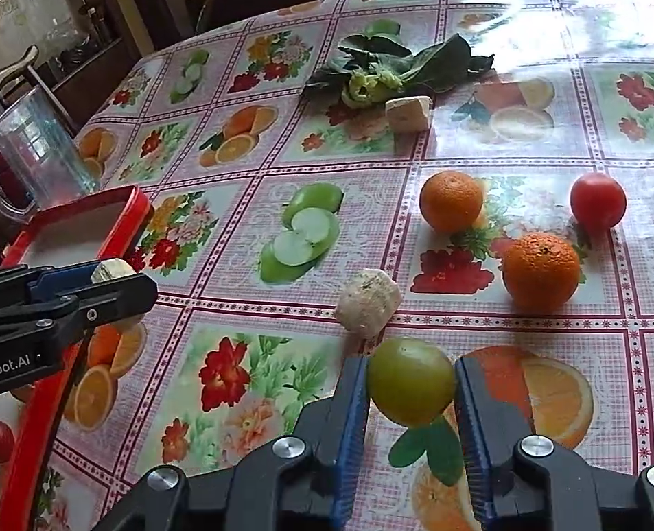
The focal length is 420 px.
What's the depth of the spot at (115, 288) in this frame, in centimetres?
approx. 18.1 centimetres
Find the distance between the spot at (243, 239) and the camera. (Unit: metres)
approx. 0.285 metres
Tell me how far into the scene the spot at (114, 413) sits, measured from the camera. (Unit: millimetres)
approx. 223 millimetres
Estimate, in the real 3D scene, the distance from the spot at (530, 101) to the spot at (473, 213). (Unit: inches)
approx. 5.5 inches
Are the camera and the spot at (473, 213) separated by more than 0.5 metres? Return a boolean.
false
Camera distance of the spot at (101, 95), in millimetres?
approx. 1345 millimetres
